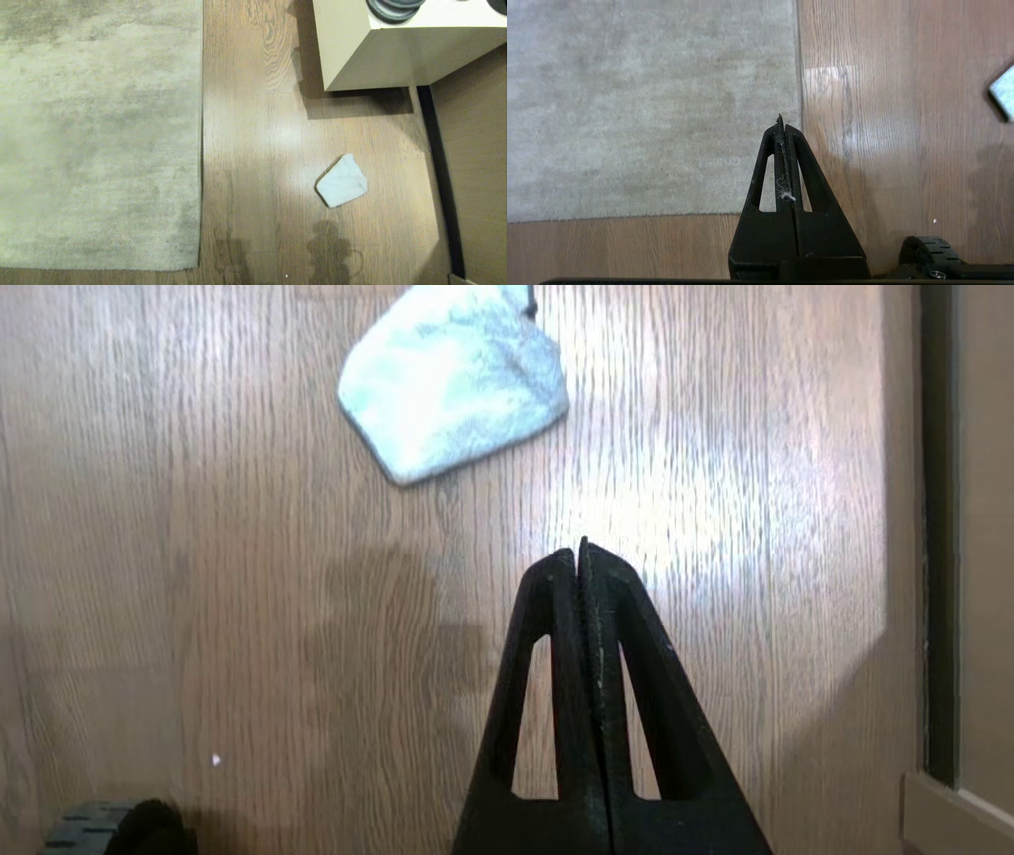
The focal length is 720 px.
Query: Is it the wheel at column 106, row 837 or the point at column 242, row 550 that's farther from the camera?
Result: the point at column 242, row 550
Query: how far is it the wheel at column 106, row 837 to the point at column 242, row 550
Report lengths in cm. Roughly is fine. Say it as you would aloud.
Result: twenty-three centimetres
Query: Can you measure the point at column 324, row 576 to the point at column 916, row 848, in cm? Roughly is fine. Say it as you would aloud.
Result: fifty-two centimetres
